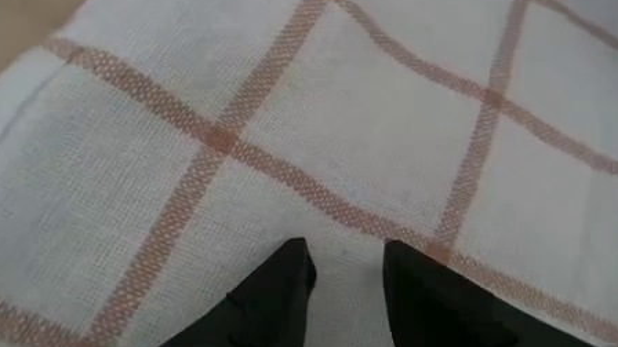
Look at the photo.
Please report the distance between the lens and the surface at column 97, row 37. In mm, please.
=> I'd say 111 millimeters.
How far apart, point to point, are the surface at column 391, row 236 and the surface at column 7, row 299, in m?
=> Approximately 0.090 meters.
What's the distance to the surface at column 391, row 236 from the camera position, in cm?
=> 11.9 centimeters from the camera.
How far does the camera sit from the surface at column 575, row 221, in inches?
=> The camera is 5.5 inches from the surface at column 575, row 221.
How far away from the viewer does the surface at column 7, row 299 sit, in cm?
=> 9.1 centimeters, roughly.
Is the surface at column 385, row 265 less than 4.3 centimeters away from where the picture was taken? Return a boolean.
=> False
